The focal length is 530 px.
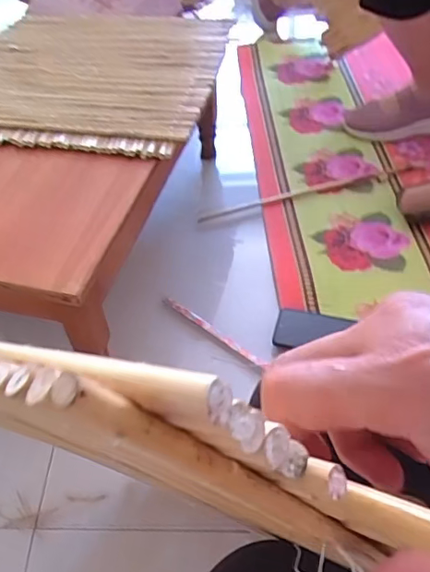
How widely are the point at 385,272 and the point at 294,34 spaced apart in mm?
1043

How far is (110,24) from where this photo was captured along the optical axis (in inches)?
41.76

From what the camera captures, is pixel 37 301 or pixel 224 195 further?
pixel 224 195

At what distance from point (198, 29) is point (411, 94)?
1.505 ft

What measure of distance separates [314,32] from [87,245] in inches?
50.61

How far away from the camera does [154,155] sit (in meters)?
0.822

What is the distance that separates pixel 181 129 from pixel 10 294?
369 mm

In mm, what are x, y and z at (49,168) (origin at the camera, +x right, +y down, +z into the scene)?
(-257, -180, 831)

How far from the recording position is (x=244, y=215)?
109.3 centimetres

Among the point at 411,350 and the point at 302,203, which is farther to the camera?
the point at 302,203

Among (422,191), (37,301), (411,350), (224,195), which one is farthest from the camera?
(224,195)

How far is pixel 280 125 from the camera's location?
4.273 feet

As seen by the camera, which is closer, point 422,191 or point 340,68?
point 422,191

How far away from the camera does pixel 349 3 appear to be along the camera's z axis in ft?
4.482

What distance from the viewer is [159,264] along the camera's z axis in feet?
3.893

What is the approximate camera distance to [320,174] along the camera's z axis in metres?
1.152

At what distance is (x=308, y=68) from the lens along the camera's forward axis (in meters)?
1.486

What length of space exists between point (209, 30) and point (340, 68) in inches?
19.92

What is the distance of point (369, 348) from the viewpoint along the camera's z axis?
16.8 centimetres

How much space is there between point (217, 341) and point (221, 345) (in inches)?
0.51

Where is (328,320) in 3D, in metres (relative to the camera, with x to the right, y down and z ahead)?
(0.183, 0.058, 0.864)

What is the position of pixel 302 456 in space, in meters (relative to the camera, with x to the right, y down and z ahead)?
(0.022, 0.042, 0.128)

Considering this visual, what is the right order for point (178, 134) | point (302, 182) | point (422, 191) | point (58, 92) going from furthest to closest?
point (302, 182)
point (422, 191)
point (58, 92)
point (178, 134)
